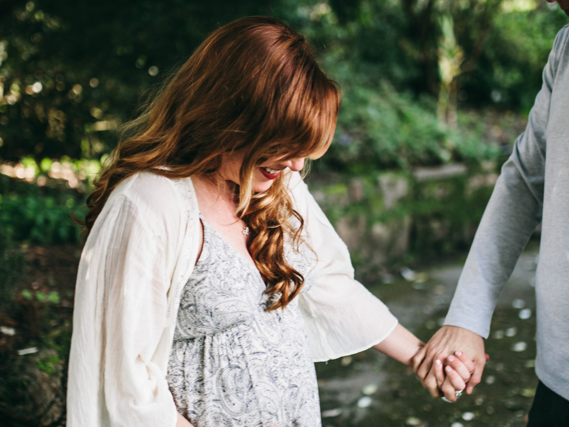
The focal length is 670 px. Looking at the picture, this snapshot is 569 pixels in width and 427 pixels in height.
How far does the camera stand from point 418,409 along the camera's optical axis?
380 centimetres

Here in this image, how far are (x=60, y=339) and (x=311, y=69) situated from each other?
1.95 metres

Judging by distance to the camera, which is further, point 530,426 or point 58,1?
point 58,1

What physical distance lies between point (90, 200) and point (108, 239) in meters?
0.27

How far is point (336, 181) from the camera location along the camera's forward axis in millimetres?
6564

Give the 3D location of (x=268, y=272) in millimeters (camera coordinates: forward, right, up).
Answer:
(1588, -38, -140)

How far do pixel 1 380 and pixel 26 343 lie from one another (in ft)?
1.24

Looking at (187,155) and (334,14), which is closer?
(187,155)

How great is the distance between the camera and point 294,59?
4.83 ft

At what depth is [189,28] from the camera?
604 cm

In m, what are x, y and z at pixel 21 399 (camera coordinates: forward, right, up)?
(2.46, -0.99, -0.70)

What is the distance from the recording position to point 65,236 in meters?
4.47

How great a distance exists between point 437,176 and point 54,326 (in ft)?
16.6

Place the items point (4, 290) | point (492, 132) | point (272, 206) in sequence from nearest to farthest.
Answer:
point (272, 206), point (4, 290), point (492, 132)

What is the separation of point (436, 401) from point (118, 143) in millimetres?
2865

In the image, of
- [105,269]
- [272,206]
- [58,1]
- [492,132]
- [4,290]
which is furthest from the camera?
[492,132]

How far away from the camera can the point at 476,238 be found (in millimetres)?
2075

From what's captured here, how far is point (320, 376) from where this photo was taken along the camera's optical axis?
4258 millimetres

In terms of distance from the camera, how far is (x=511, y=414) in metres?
3.69

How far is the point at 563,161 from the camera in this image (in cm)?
170

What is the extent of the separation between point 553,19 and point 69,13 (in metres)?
7.27

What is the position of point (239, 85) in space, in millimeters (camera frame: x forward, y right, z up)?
(1445, -97, 274)

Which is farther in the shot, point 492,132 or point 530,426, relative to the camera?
point 492,132
